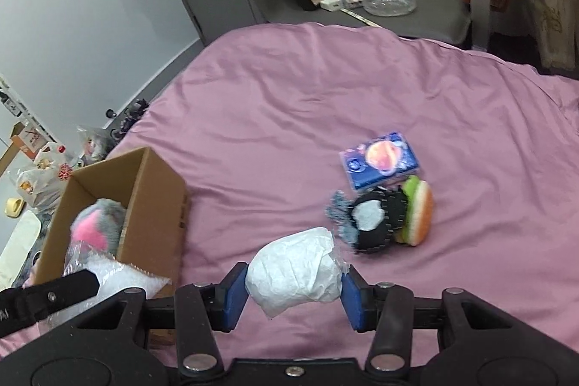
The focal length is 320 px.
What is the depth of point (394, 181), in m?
0.32
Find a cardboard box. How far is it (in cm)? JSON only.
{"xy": [160, 222], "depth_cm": 31.6}
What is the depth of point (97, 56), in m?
1.16
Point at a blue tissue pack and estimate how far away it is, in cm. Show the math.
Location: (382, 161)
Opposite edges: (347, 174), (411, 149)
Size in the image = √((411 − 347)² + (174 − 149)²) = 69 px
Real size ≈ 7.3 cm
Distance from the camera = focal length × real size / size in the image = 320 × 7.3 / 69 = 33.9 cm
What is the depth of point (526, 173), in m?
0.28
